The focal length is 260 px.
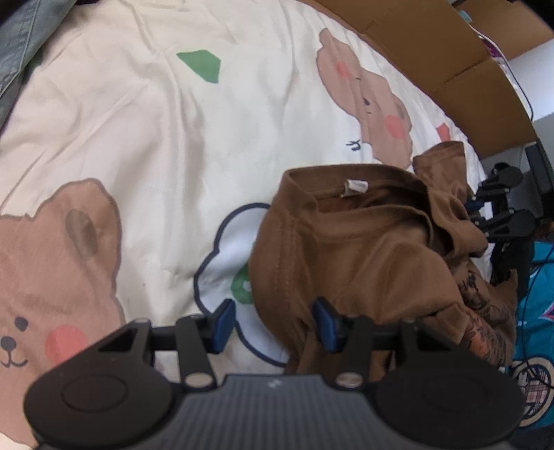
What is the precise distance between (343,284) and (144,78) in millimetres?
226

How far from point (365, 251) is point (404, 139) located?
0.24 metres

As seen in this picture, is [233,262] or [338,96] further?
[338,96]

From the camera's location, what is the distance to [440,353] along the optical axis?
0.06 m

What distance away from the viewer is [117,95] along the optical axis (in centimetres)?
14.6

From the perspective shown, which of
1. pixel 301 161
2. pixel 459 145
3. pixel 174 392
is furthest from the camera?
pixel 459 145

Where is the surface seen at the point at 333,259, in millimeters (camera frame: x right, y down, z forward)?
(40, 11, 175)

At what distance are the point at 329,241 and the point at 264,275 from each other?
55 mm

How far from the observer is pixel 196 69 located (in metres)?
0.19

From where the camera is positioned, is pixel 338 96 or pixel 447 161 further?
pixel 447 161

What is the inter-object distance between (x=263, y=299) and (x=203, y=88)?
18.0cm

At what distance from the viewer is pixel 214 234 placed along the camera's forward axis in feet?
0.55

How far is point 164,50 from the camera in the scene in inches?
6.85

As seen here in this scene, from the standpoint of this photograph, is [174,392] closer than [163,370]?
Yes

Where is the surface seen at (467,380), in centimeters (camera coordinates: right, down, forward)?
(5.2, 3.7, 4.7)

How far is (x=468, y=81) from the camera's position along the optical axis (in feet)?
1.17

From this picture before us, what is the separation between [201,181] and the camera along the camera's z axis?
0.554ft

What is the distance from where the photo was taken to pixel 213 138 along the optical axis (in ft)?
0.59

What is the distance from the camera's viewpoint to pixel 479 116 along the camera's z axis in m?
0.41

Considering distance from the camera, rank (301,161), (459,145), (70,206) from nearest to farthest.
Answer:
1. (70,206)
2. (301,161)
3. (459,145)

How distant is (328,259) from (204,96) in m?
0.17

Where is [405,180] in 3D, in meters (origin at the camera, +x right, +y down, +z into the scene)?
(0.119, -0.058, 0.209)

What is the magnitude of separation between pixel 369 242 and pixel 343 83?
218mm
